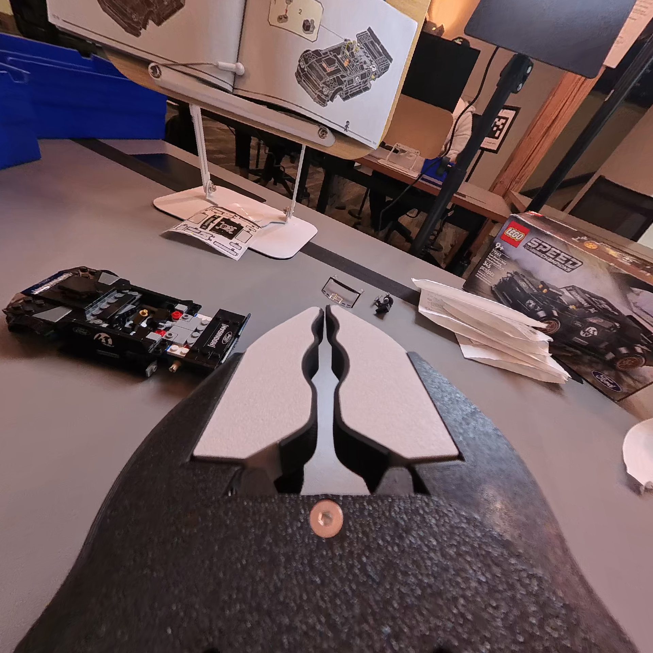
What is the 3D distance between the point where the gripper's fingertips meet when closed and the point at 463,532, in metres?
0.109

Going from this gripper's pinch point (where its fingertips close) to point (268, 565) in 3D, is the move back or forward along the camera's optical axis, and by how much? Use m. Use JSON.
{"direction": "back", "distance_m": 0.100}

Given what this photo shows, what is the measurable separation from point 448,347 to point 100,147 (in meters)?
0.692

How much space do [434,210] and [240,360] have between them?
1.808ft

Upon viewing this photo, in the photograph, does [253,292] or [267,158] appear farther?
[267,158]

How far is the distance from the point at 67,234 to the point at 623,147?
246.39 inches

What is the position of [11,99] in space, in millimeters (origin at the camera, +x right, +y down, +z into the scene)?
(-391, -282, 340)

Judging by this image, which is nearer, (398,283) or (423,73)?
(398,283)

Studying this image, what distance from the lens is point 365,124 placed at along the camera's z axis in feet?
1.079

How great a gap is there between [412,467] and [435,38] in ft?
5.475

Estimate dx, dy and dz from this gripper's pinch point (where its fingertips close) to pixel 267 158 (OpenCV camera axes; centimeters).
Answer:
(-40.4, -113.3, 172.2)

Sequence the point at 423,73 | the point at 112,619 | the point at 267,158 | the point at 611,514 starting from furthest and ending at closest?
the point at 267,158
the point at 423,73
the point at 611,514
the point at 112,619

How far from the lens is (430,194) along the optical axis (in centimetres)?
149.1

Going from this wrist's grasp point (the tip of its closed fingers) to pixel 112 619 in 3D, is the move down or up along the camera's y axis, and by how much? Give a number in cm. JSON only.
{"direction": "down", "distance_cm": 5.0}

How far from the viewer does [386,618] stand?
0.128ft

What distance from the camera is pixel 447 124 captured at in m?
1.347

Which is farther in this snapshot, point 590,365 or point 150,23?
point 590,365

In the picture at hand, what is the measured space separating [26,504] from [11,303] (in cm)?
13.5

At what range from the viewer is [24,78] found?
35.3 centimetres

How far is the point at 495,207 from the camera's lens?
1.459 meters

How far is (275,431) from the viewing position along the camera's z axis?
0.228 feet

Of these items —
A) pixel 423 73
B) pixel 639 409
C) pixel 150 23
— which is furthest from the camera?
pixel 423 73

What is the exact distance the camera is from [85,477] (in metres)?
0.155

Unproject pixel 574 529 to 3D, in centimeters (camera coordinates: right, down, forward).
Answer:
(19.7, 16.1, 21.7)

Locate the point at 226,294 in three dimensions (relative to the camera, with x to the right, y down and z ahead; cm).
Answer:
(-11.2, -3.6, 30.6)

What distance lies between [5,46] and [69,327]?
0.719m

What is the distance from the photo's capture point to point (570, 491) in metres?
0.243
